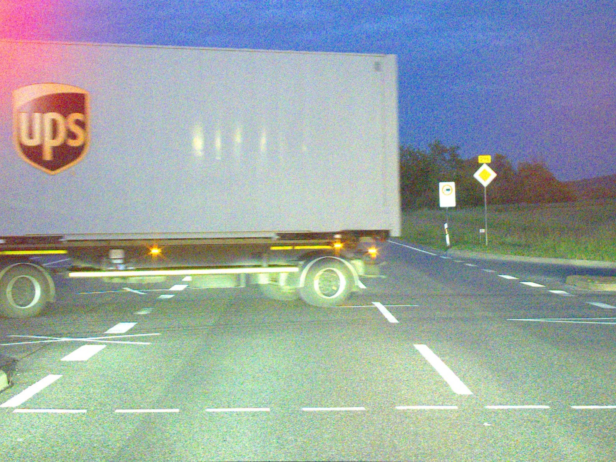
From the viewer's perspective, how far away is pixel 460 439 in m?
8.81

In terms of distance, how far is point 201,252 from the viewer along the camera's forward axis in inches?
797

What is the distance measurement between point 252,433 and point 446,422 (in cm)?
150

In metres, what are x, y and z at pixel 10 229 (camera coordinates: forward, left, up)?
(18.63, 4.22, 0.02)

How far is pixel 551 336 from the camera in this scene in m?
16.1

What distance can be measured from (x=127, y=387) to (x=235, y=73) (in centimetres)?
915

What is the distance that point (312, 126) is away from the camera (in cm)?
2025

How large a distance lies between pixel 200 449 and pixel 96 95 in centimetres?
1144

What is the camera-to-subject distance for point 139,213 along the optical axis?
19300 millimetres

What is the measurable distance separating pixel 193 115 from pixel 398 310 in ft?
14.0

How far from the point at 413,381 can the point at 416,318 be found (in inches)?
271

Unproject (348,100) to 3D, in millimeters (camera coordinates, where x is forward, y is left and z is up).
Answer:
(20448, -628, 2009)

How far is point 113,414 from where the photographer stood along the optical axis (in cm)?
987

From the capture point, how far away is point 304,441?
8.70 m

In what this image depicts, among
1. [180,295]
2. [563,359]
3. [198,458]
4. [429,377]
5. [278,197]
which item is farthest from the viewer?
[180,295]

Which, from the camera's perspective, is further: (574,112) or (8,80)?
(574,112)

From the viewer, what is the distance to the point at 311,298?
73.2ft

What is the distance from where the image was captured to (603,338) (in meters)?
15.9

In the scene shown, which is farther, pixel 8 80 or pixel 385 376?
pixel 8 80

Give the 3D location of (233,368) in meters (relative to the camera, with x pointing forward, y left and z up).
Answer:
(12.74, 0.72, -1.32)

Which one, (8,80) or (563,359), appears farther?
(8,80)

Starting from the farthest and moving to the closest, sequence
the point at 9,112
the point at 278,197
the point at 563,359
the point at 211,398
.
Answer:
1. the point at 278,197
2. the point at 9,112
3. the point at 563,359
4. the point at 211,398

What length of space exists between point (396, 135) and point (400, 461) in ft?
42.8
